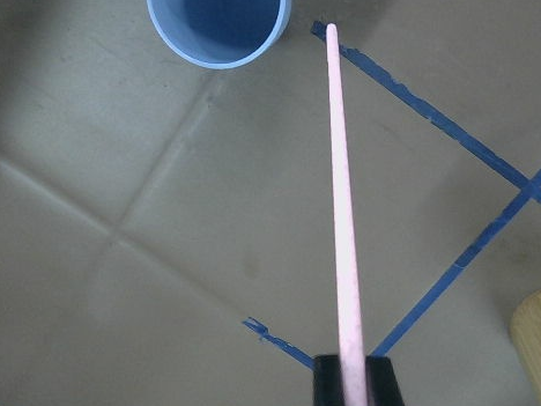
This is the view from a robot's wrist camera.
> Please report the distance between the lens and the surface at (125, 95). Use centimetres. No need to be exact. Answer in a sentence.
From where the picture was taken, the surface at (125, 95) is about 43 cm away.
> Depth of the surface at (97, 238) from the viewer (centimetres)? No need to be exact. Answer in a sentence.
The distance from the camera to the surface at (97, 238) is 48 cm.
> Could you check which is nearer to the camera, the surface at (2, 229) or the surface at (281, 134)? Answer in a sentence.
The nearer to the camera, of the surface at (2, 229) and the surface at (281, 134), is the surface at (281, 134).
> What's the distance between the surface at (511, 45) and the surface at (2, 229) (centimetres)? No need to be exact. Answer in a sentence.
The surface at (511, 45) and the surface at (2, 229) sit about 45 cm from each other.
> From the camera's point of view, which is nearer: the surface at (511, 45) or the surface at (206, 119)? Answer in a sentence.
In the comparison between the surface at (511, 45) and the surface at (206, 119), the closer to the camera is the surface at (511, 45).
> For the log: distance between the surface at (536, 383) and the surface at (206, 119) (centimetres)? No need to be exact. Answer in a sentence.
The surface at (536, 383) and the surface at (206, 119) are 32 cm apart.
